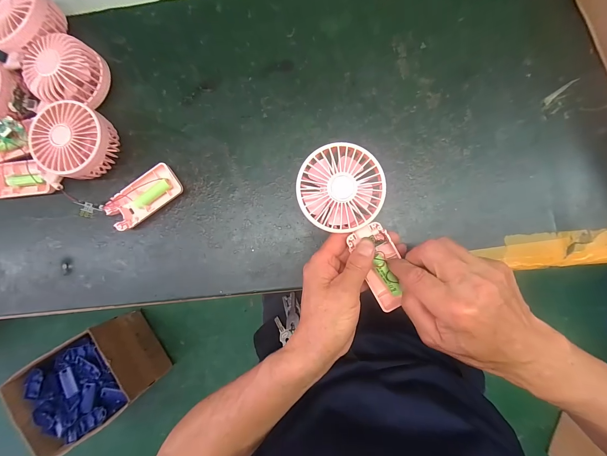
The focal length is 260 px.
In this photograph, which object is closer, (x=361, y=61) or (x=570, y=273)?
(x=361, y=61)

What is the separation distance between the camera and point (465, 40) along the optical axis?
317 millimetres

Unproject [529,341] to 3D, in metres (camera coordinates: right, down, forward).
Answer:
(0.185, 0.093, 0.213)

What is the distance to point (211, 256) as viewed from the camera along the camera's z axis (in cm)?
32.7

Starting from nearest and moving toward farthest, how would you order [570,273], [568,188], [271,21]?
[568,188]
[271,21]
[570,273]

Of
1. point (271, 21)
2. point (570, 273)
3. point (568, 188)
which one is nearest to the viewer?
point (568, 188)

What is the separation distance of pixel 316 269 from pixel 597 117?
0.375 metres

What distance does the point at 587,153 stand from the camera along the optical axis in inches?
11.92

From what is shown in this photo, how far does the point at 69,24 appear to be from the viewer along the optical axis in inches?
13.72

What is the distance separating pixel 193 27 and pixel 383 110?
270 millimetres

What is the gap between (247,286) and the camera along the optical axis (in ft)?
1.049

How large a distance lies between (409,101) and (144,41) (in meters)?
0.358

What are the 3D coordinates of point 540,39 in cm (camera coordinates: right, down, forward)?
(28.1, -22.4, 31.0)

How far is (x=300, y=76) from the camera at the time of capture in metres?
0.328

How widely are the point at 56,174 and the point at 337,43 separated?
382 mm

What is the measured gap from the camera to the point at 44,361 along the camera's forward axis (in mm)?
839

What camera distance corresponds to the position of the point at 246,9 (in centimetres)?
34.1

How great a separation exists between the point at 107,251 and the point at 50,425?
35.68 inches

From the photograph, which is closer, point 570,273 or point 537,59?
point 537,59

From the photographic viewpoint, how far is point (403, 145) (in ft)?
1.033

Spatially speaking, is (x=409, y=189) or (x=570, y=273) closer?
(x=409, y=189)

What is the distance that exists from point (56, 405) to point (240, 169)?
1.072 meters

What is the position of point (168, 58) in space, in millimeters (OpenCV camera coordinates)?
(-180, -225, 345)
